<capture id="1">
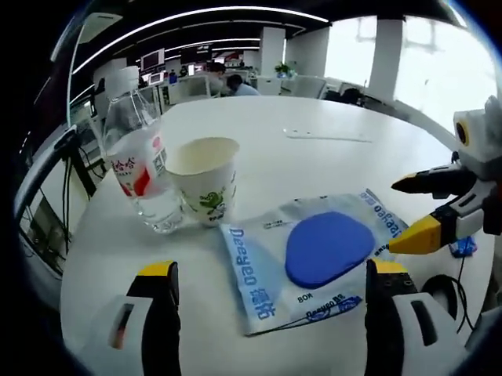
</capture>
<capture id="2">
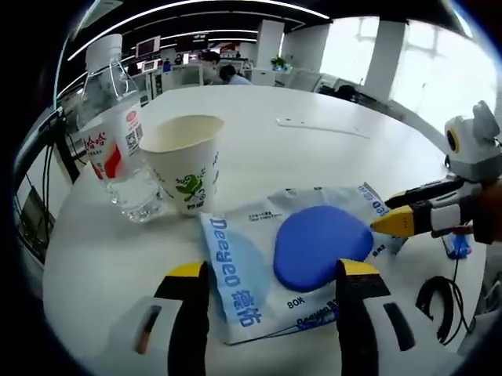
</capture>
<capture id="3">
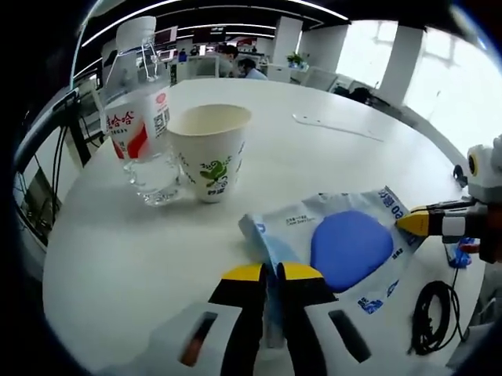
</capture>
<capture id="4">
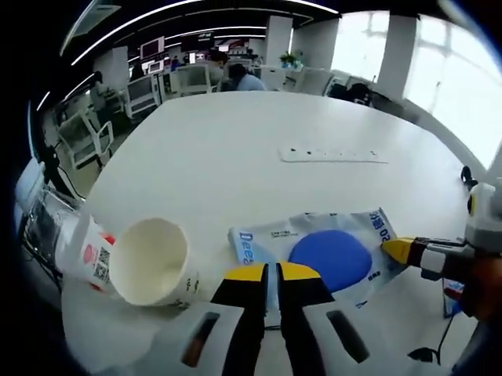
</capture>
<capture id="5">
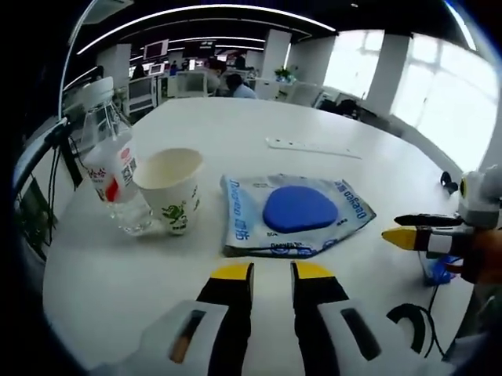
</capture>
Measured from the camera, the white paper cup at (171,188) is 12.3 cm away.
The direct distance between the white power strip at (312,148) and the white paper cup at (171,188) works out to 37.8 cm.
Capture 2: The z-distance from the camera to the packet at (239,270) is 11.6 cm.
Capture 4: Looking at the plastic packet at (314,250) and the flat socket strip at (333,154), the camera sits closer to the plastic packet.
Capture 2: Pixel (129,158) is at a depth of 9.1 cm.
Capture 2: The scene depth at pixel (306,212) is 16.1 cm.
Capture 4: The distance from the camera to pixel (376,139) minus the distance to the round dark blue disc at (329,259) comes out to 27.6 cm.
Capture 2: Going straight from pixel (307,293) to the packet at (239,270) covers 5.6 cm.
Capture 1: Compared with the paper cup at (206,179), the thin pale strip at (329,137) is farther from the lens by 26.4 cm.
